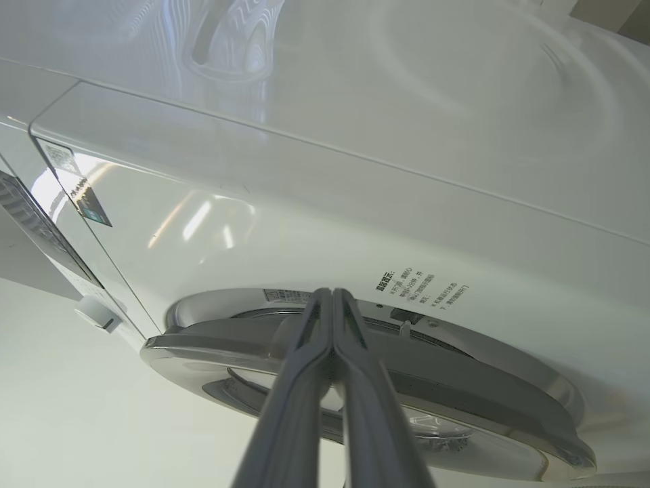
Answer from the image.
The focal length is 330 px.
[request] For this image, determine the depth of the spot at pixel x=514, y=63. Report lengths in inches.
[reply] In this image, the depth of the spot at pixel x=514, y=63 is roughly 10 in.
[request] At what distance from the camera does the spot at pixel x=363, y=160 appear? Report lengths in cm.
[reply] In camera coordinates, the spot at pixel x=363, y=160 has a depth of 18 cm.
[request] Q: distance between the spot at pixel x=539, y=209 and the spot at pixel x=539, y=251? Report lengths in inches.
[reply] The distance of the spot at pixel x=539, y=209 from the spot at pixel x=539, y=251 is about 1 in.
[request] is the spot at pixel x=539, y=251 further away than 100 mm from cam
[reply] Yes
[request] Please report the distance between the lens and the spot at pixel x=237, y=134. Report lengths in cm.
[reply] Measured from the camera, the spot at pixel x=237, y=134 is 17 cm away.
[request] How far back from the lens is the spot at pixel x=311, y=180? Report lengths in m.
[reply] Along the camera's viewing axis, the spot at pixel x=311, y=180 is 0.16 m out.
